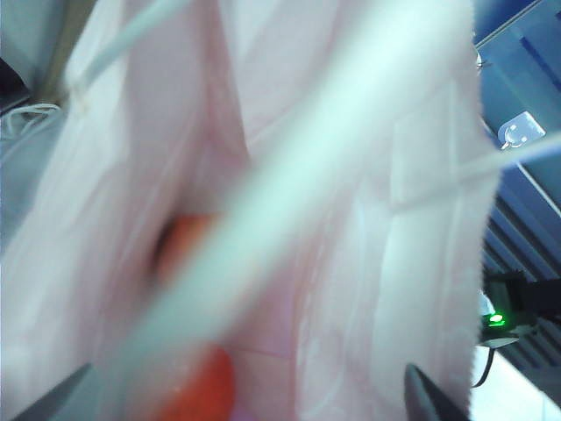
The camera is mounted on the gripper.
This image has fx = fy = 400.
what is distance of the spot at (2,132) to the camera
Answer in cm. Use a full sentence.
The range from the camera to the spot at (2,132) is 34.1 cm.
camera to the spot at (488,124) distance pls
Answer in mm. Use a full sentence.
The depth of the spot at (488,124) is 752 mm.
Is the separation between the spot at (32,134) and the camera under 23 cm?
No.
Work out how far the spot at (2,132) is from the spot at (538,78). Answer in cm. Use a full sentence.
A string stretched from the spot at (2,132) to the spot at (538,78) would measure 74.8 cm.
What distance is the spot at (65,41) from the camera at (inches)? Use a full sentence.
The spot at (65,41) lies at roughly 15.0 in from the camera.
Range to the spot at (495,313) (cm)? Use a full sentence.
Along the camera's viewing axis, the spot at (495,313) is 46.7 cm out.
